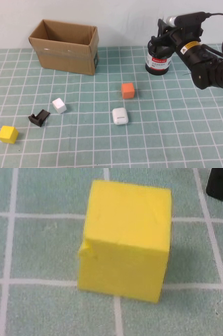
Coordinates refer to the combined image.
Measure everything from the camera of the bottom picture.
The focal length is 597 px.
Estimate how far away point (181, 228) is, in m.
0.290
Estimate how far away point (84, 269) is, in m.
0.250
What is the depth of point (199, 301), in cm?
25.8
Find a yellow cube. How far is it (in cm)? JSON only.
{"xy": [124, 239], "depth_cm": 23.8}
